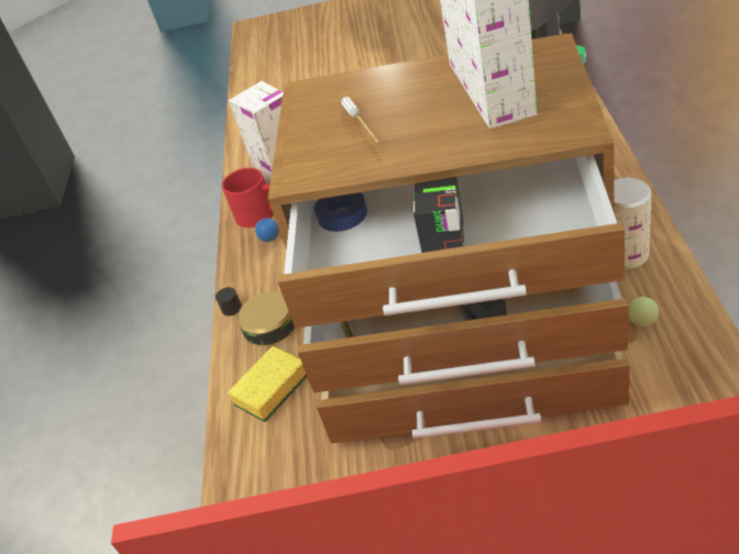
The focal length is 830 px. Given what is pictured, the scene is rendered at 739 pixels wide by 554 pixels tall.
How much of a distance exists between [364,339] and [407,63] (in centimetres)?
43.9

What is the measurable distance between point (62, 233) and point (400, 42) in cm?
150.5

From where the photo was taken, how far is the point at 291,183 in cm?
101.1

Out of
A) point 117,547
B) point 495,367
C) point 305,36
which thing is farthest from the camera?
point 305,36

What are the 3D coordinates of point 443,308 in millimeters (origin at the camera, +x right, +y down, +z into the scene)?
(95, 40, 1058)

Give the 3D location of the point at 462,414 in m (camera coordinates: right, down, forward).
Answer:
(0.114, 0.170, 1.016)

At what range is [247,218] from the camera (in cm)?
142.6

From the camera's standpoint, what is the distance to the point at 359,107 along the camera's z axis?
43.64 inches

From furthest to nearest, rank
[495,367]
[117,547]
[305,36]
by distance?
[305,36]
[495,367]
[117,547]

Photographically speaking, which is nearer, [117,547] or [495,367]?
[117,547]

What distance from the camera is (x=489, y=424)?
0.975m

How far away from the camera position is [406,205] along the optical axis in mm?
1079

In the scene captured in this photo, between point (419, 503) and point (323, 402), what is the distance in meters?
0.239

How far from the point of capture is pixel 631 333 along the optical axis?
110.2 centimetres

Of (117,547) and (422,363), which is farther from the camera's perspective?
(422,363)

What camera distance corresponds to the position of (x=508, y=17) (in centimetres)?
92.0

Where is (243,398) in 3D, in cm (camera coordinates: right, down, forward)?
(-16.9, 16.3, 111.7)

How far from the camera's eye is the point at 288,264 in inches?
37.21

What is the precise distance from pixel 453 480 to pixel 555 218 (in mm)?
374

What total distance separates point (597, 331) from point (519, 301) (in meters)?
0.133

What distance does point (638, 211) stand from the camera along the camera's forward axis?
43.82 inches

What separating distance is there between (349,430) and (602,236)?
15.60 inches
